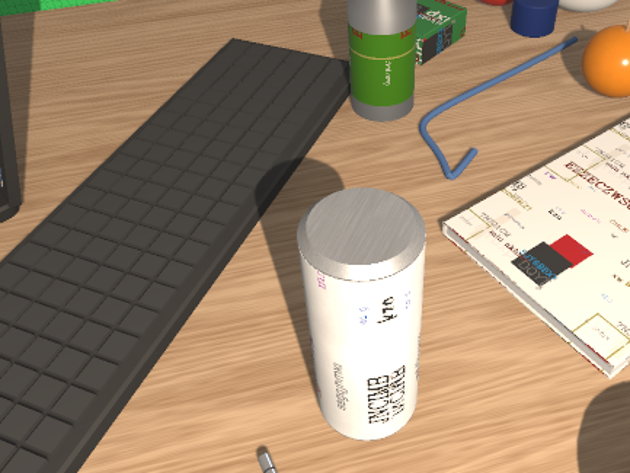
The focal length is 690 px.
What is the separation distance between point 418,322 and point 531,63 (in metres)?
0.367

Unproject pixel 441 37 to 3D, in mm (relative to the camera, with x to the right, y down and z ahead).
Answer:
(113, -178, 602)

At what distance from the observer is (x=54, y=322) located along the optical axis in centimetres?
40.8

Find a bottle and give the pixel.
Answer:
(381, 35)

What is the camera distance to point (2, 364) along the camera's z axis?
39.0 centimetres

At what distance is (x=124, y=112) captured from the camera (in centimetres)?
58.0

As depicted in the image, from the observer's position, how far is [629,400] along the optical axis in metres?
0.360

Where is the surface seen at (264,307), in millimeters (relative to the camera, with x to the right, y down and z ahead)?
(-31, 43, 425)

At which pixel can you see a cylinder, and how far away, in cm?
(534, 12), 60.4 cm

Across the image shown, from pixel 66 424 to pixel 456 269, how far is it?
9.38 inches

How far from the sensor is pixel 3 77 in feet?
1.440

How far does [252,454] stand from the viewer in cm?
35.8

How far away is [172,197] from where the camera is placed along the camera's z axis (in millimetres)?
476

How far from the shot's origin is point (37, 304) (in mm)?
418
